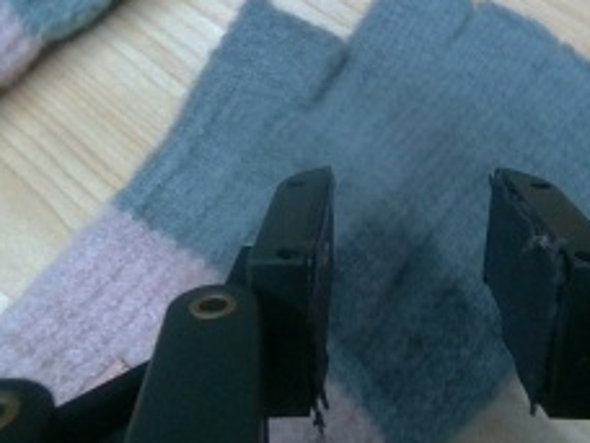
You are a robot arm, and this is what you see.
Quick one: depth of the spot at (159, 278), in metres? No need to be exact.

About 0.13 meters

What distance separates the spot at (89, 327) from the spot at (148, 340), in metres? No need to be exact.

About 0.02 meters

From where this photo was taken, how far away is the spot at (234, 169), in metres? No need to be exact.

About 0.14 meters

What distance is the spot at (151, 239) from the camera at, in metres? No need to be exact.

About 0.14 meters

